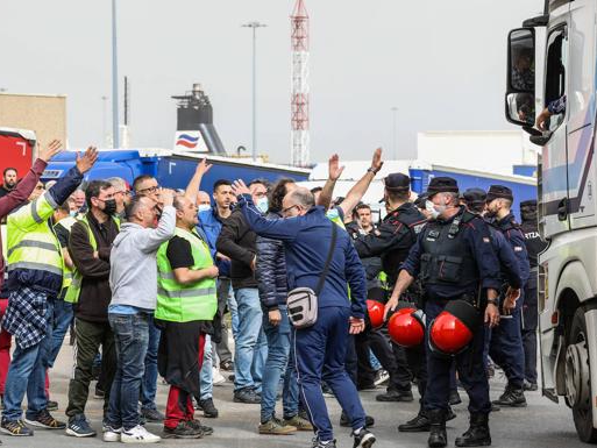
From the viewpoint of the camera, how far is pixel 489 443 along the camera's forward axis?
33.7ft

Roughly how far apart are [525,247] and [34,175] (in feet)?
18.3

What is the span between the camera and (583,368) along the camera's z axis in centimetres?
951

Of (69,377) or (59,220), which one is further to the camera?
(69,377)

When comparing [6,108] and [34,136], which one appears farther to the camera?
[6,108]

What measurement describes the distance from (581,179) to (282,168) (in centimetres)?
1940

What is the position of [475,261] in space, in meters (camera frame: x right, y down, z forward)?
(1.29, 0.27, 10.24)

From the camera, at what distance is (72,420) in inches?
419

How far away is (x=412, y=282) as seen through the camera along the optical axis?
1187 centimetres

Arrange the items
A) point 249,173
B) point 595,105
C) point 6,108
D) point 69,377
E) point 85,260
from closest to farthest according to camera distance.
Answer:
1. point 595,105
2. point 85,260
3. point 69,377
4. point 249,173
5. point 6,108

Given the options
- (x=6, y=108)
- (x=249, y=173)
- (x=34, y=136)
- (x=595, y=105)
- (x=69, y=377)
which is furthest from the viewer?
(x=6, y=108)

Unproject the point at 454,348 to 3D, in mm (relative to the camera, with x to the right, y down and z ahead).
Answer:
(1111, 888, 9986)

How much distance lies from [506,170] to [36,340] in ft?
210

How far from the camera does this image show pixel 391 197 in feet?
40.3

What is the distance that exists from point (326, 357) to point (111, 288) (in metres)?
1.79

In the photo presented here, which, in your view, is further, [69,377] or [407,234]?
[69,377]

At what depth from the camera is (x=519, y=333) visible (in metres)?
13.1

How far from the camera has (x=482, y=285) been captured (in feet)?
33.4

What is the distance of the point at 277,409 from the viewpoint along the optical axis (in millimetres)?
12436

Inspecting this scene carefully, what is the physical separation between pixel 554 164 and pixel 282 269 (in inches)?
90.5

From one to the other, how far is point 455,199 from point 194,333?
7.20 feet

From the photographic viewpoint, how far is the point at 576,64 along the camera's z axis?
31.8ft

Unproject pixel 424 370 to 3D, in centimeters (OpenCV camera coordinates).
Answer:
(106, 123, 1177)
